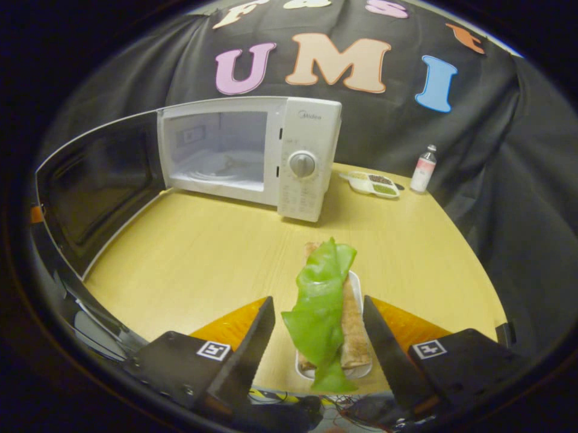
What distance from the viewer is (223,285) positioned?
0.827 ft

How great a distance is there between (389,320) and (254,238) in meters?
0.282

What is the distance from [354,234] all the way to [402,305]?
187 millimetres

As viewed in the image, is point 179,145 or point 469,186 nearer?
point 179,145

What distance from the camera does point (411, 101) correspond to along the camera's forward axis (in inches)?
18.71

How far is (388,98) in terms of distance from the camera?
1.648ft

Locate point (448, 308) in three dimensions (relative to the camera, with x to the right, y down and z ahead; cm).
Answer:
(25.0, 17.4, 19.7)

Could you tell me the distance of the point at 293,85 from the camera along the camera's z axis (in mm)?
569

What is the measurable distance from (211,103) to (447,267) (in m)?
0.603

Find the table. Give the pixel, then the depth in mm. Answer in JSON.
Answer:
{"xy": [192, 252], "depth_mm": 299}

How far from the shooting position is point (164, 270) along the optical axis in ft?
0.846

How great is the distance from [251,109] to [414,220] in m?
0.474

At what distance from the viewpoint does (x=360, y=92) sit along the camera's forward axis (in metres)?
0.522

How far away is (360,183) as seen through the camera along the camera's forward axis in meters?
0.551

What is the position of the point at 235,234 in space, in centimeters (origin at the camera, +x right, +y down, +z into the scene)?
(-10.0, 3.7, 34.9)

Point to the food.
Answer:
[325,306]

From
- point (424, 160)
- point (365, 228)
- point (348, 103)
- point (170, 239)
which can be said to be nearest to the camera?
point (170, 239)

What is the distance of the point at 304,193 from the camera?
1.123 feet

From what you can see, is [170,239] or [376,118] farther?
[376,118]
